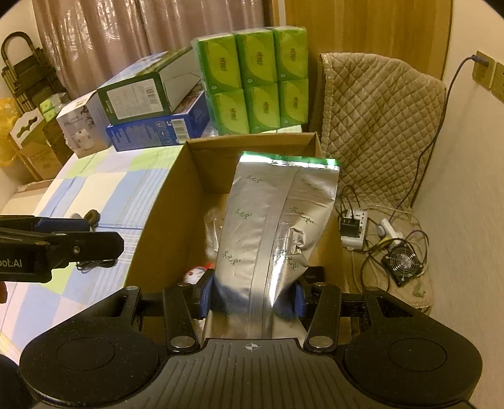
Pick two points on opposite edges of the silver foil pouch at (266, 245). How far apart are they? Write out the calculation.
True span: about 5.0 cm
Edges: (221, 237), (311, 254)
Span in the image = sqrt((311 - 221)^2 + (254 - 237)^2) = 92 px
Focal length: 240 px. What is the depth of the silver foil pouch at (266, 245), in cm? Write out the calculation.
Distance = focal length * true span / span in the image = 240 * 5.0 / 92 = 13.0 cm
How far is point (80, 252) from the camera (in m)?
0.106
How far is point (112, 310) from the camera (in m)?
0.067
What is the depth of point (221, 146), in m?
0.365
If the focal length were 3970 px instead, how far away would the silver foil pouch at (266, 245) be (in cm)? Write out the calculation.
Distance = focal length * true span / span in the image = 3970 * 5.0 / 92 = 215.8 cm
